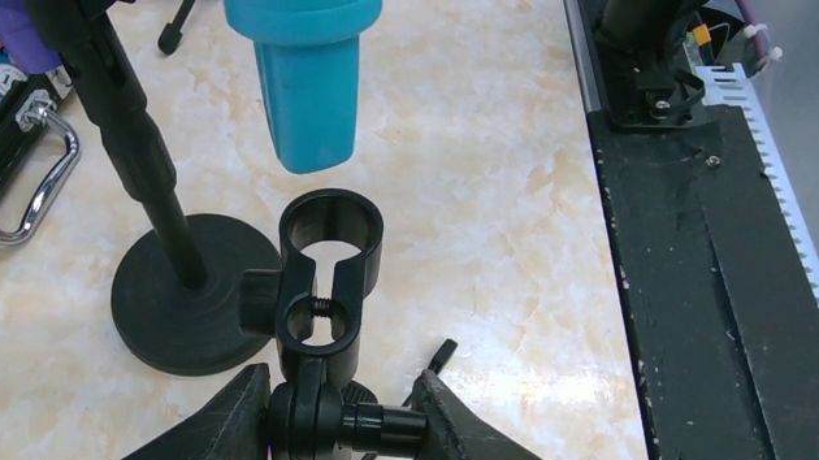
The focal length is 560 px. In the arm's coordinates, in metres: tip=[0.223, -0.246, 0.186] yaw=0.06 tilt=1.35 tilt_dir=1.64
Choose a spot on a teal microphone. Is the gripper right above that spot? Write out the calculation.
Teal microphone: at (303, 31)
Going straight down, the gripper lands at: (338, 384)
Error right in the image ≈ -0.001 m
Error up in the image ≈ 0.042 m
Image right, in the arm's axes = (cos(yaw), sin(yaw)) = (cos(0.06), sin(0.06)) = (0.998, 0.060)
Image up, in the arm's axes = (-sin(yaw), cos(yaw)) = (-0.060, 0.998)
Move = error right × image right + error up × image up = -0.001 × (0.998, 0.060) + 0.042 × (-0.060, 0.998) = (-0.004, 0.042) m
New position = tip + move = (0.223, -0.246) + (-0.004, 0.042) = (0.219, -0.204) m
Distance to move = √((-0.004)² + 0.042²) = 0.042 m
Lined up (within 0.02 m)? 0.042 ≥ 0.02, so no
